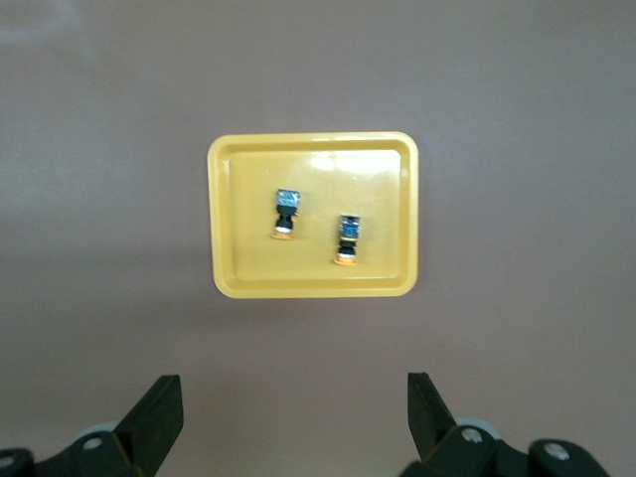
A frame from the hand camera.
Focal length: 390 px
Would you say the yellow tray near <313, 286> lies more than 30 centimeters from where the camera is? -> yes
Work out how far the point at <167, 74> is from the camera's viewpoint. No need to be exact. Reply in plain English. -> In camera coordinates, the point at <167, 74> has a depth of 62 centimeters.
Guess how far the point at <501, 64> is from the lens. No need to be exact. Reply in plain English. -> The estimated depth of the point at <501, 64> from the camera is 61 centimeters.
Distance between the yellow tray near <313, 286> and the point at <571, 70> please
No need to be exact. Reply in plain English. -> The 3D distance between the yellow tray near <313, 286> and the point at <571, 70> comes to 54 centimeters.
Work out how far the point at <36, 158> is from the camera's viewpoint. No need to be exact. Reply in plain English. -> The point at <36, 158> has a depth from the camera of 65 centimeters.
